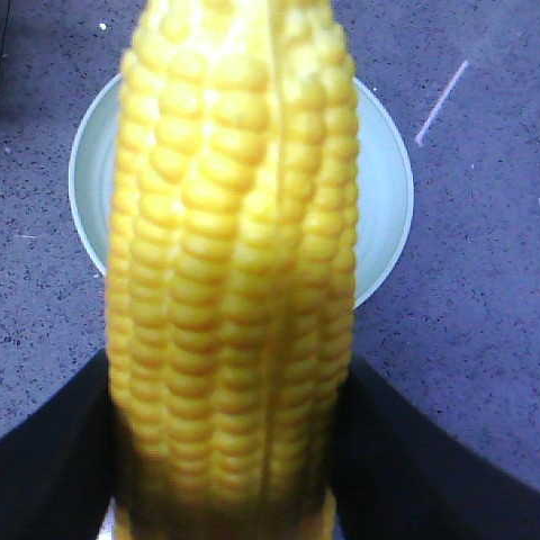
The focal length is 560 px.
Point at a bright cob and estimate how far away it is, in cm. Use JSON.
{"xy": [232, 263], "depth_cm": 8.3}
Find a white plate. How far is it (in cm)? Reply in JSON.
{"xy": [384, 165], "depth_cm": 34.0}
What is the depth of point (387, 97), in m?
0.38
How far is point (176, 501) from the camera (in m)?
0.10
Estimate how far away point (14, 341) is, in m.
0.30
